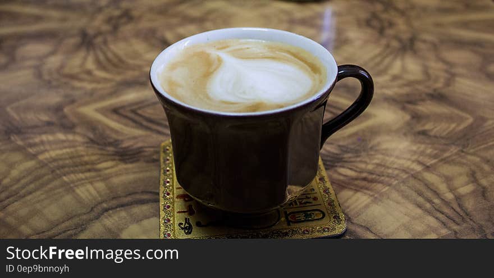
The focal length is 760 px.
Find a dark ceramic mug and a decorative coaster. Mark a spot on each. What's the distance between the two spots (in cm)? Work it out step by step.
Dark ceramic mug: pixel (252, 137), depth ≈ 33.4 cm
Decorative coaster: pixel (225, 224), depth ≈ 37.3 cm
Difference in the image plane ≈ 4.5 cm
Depth difference = 37.3 - 33.4 = 3.9 cm
Straight-line distance = √(difference in the image plane² + depth difference²) = √(4.5² + 3.9²) = 6.0 cm
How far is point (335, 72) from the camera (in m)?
0.356
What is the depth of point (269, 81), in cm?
36.8
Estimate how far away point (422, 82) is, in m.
0.488
